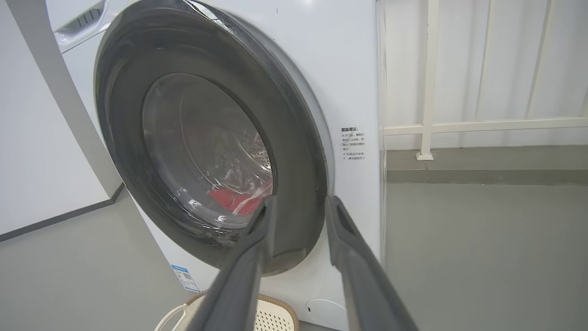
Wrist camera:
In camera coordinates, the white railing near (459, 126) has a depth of 89 cm.
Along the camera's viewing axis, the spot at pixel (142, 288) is 72 cm out.
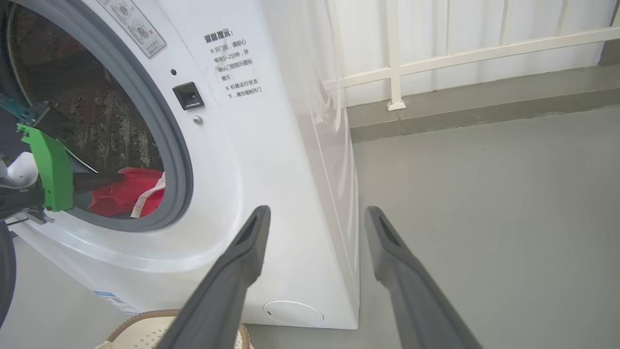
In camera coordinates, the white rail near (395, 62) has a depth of 79 cm.
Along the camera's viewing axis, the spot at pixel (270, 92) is 17 cm out.
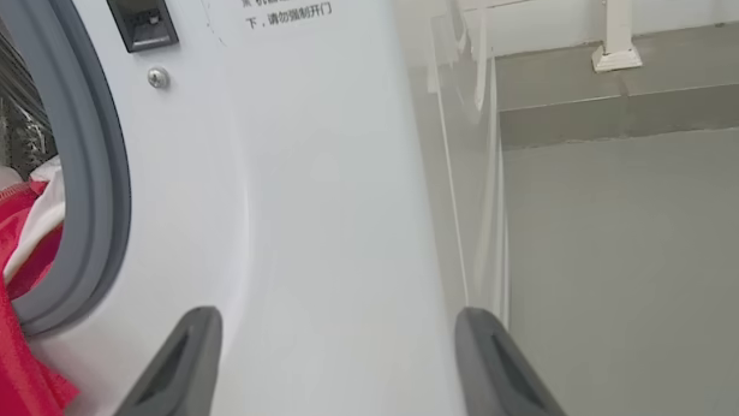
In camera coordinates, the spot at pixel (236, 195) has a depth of 23 cm.
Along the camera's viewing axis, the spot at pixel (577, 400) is 54 cm out.
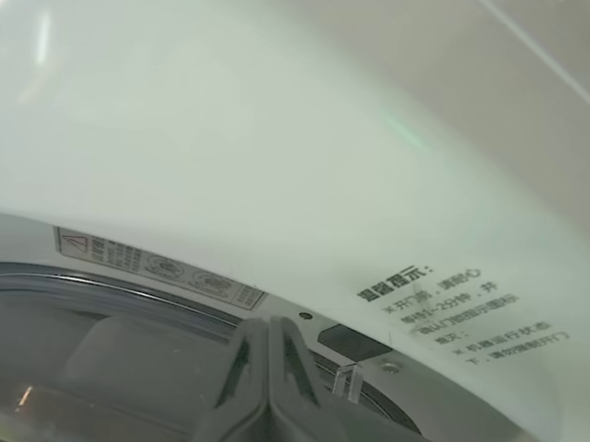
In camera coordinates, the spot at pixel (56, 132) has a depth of 11 cm.
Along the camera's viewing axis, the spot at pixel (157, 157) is 11 cm out.
